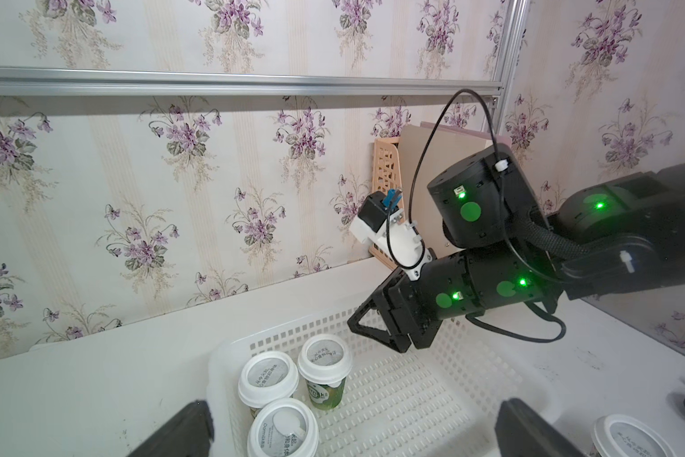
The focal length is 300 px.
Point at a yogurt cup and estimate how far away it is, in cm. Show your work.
Position in the image: (327, 354)
Opposite edges: (298, 362), (345, 378)
Span in the image = √((345 − 298)² + (378 − 362)²) = 50 px
Actual span ≈ 6.3 cm
Depth = focal length × actual span ÷ span in the image = 300 × 6.3 ÷ 50 = 37.8 cm
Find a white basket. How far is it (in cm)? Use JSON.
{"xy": [407, 432], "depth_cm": 39.2}
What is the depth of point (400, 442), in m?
0.381
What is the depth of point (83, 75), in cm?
40.9
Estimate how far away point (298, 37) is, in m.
0.556
